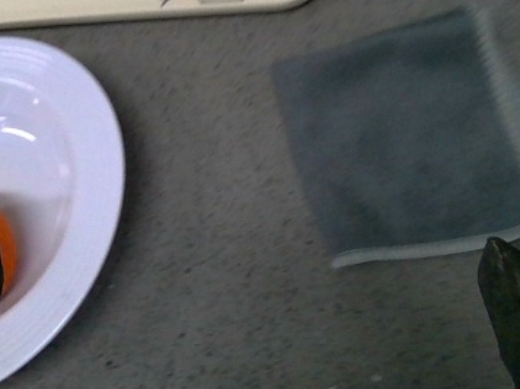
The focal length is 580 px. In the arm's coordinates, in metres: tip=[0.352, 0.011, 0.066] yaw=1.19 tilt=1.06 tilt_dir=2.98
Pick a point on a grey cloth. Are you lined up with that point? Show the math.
Grey cloth: at (424, 152)
Going straight down, the gripper lands at: (352, 369)
Error right in the picture ≈ 0.049 m
Error up in the picture ≈ 0.101 m
Picture right, in the arm's axes = (cos(yaw), sin(yaw)) = (cos(1.19), sin(1.19)) = (0.372, 0.928)
Picture up, in the arm's axes = (-sin(yaw), cos(yaw)) = (-0.928, 0.372)
Move = error right × picture right + error up × picture up = 0.049 × (0.372, 0.928) + 0.101 × (-0.928, 0.372) = (-0.076, 0.083) m
New position = tip + move = (0.352, 0.011) + (-0.076, 0.083) = (0.276, 0.094) m
Distance to move = √((-0.076)² + 0.083²) = 0.113 m
Lined up (within 0.02 m)? 0.113 ≥ 0.02, so no
